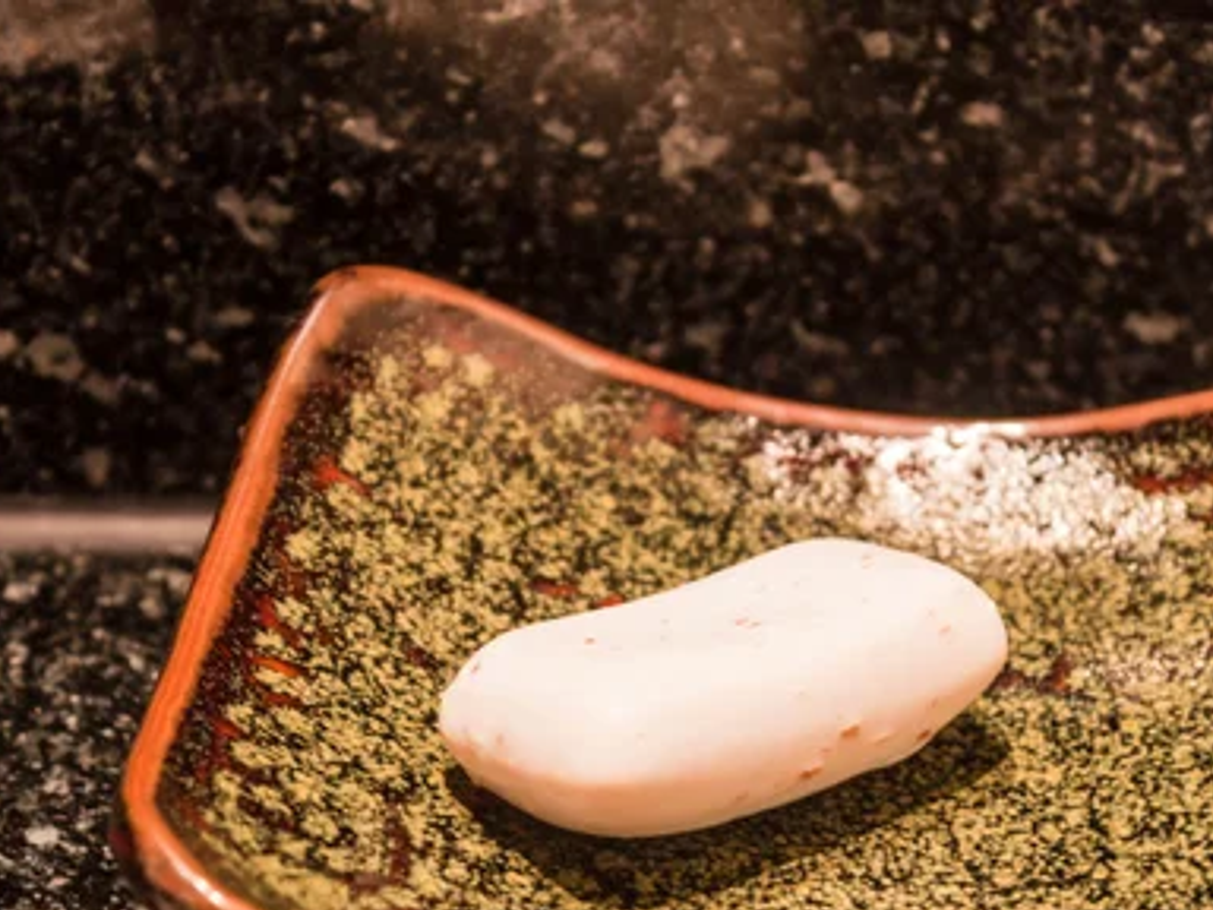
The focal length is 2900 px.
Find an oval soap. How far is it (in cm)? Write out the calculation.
Pixel: (724, 687)
Endpoints: (453, 750), (1002, 624)
Span in the image = √((1002 − 453)² + (750 − 624)²) = 563 px
Actual span ≈ 5.4 cm
Distance from the camera = focal length × actual span / span in the image = 2900 × 5.4 / 563 = 27.8 cm
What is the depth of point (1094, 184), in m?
0.352
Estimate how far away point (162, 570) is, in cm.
36.2
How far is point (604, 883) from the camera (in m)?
0.278
